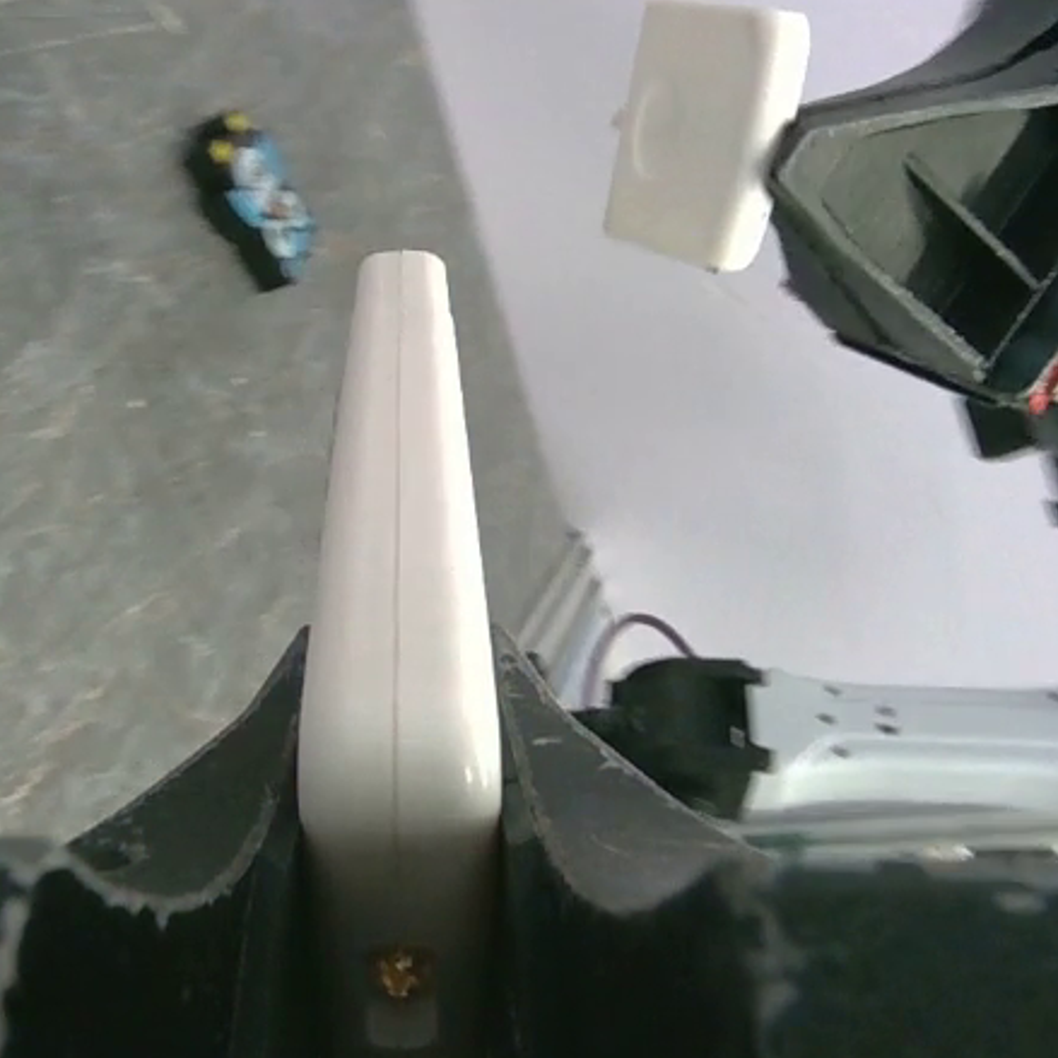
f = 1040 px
Tell me how long the cover is, end to end.
1. 31.5 cm 2. 4.6 cm 3. 8.7 cm 4. 16.6 cm
2
what depth is the cover at
1. 19.6 cm 2. 9.3 cm
1
